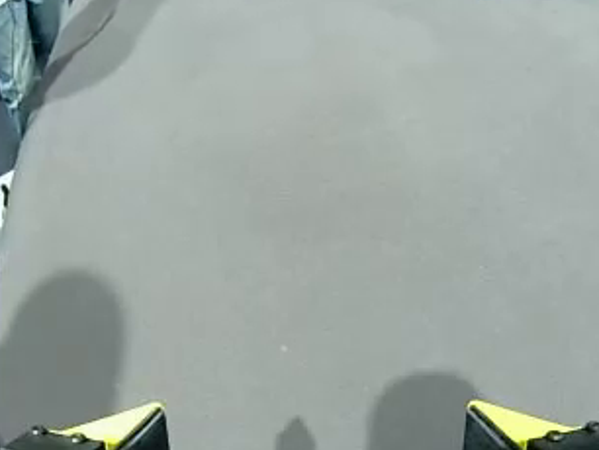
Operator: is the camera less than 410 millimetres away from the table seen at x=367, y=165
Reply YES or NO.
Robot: YES
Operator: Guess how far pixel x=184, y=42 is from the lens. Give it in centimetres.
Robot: 46.7 centimetres
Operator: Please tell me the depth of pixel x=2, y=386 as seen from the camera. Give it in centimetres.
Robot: 25.8 centimetres
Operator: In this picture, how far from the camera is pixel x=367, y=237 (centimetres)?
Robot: 28.3 centimetres
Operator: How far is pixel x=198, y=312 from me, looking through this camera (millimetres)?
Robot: 271 millimetres
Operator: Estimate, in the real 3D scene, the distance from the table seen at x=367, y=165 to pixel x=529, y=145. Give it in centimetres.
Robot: 14.2 centimetres
